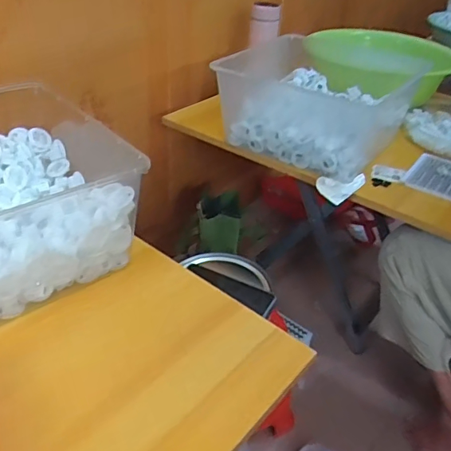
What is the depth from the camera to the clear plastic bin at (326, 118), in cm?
86.0
